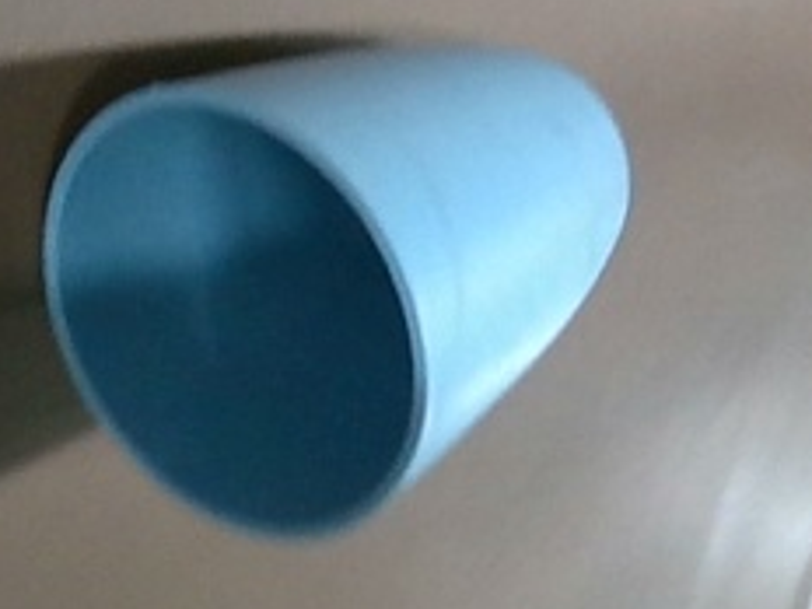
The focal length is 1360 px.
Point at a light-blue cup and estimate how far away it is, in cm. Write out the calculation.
Position in the image: (313, 260)
Endpoints: (60, 344), (616, 233)
Size in pixels = sqrt((616 - 60)**2 + (344 - 233)**2) = 567 px
Actual size ~ 10.8 cm
Distance from the camera = focal length * actual size / size in pixels = 1360 * 10.8 / 567 = 25.9 cm
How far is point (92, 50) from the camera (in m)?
0.227
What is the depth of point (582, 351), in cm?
43.4
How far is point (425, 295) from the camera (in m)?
0.202
